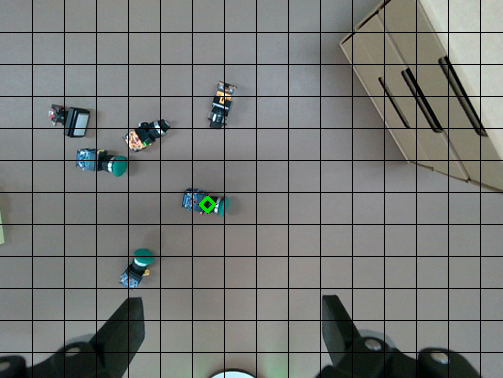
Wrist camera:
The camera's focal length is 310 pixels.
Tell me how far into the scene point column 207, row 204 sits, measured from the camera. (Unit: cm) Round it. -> 55 cm
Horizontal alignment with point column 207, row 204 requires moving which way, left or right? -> left
